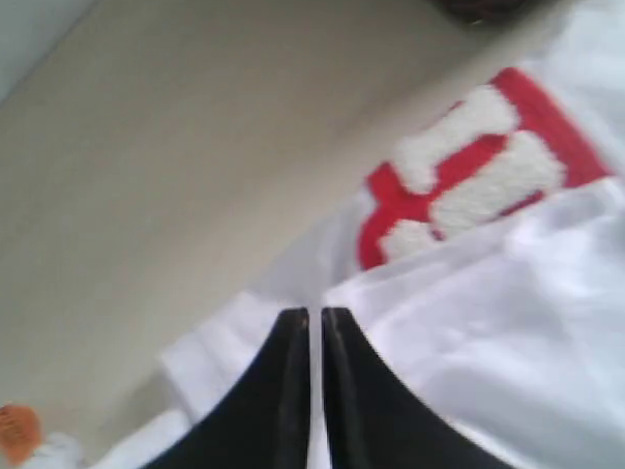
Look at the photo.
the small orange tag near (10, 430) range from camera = 23.6 centimeters
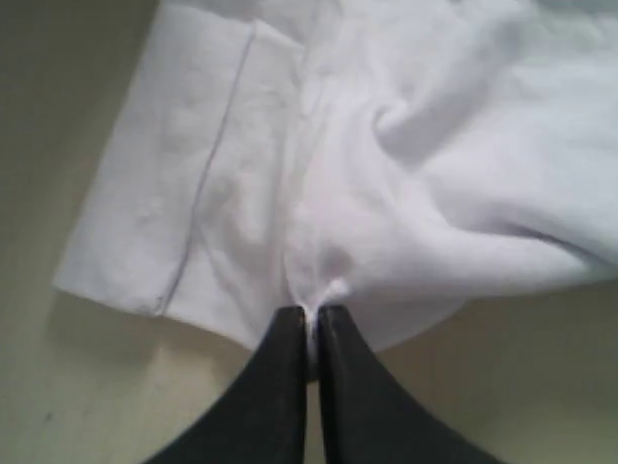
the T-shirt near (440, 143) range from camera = 18.9 centimeters
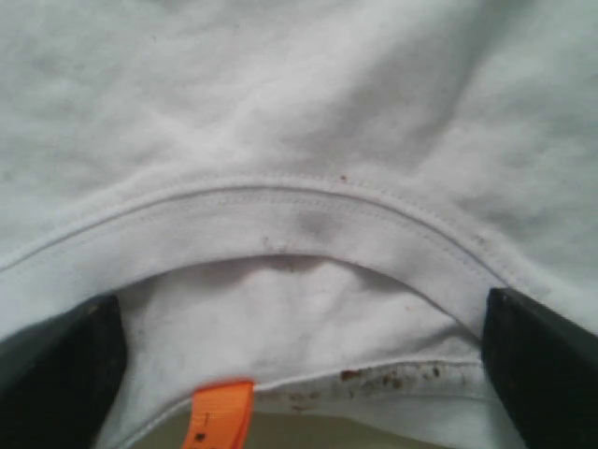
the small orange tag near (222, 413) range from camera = 10.5 centimeters
